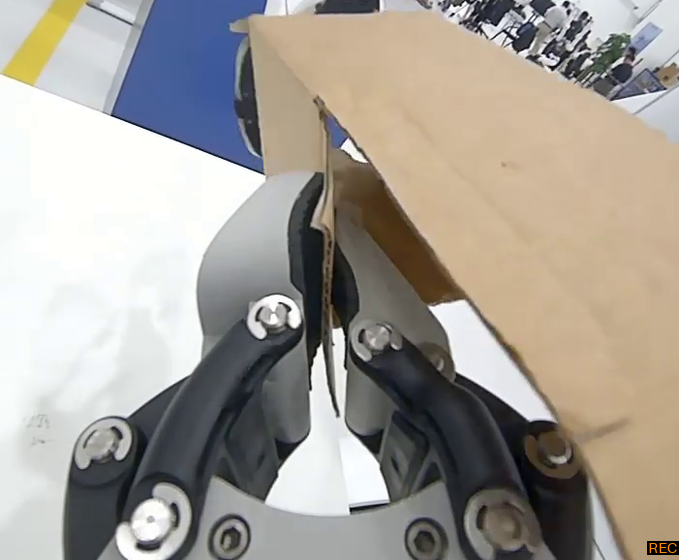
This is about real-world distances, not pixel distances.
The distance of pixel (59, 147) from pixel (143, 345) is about 10.2 inches.
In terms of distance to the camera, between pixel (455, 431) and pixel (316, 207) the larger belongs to pixel (316, 207).
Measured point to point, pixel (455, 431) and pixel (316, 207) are 2.3 inches apart.
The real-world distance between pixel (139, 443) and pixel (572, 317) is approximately 2.7 inches.
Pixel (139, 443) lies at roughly 3.0 inches from the camera.
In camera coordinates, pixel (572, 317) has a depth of 2.6 inches.
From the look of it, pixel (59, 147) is 19.7 inches from the camera.
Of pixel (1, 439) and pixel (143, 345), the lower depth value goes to pixel (1, 439).
